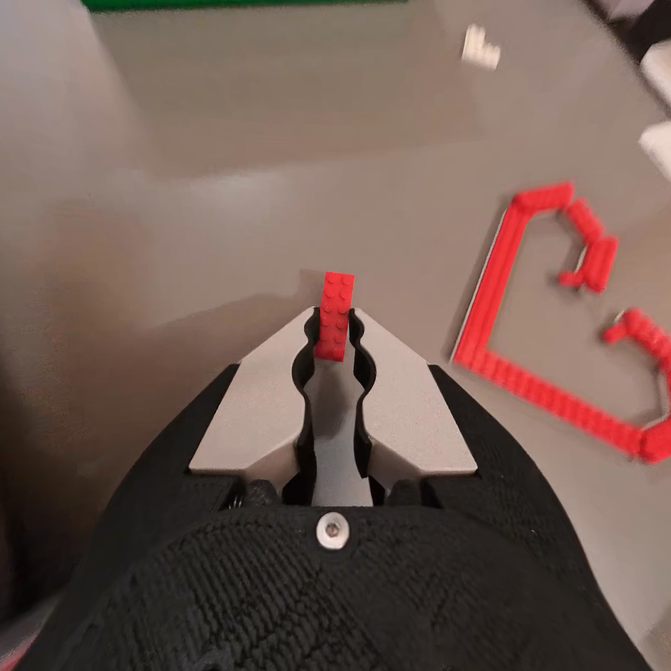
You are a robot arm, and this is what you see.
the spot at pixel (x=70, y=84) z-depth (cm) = 19.1
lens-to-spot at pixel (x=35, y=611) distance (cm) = 12.4
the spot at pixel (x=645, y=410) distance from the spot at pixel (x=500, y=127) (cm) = 23.7
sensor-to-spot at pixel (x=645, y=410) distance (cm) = 18.8
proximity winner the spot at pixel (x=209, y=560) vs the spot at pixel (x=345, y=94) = spot at pixel (x=209, y=560)
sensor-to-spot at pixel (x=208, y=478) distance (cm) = 6.3
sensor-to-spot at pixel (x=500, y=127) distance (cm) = 23.3
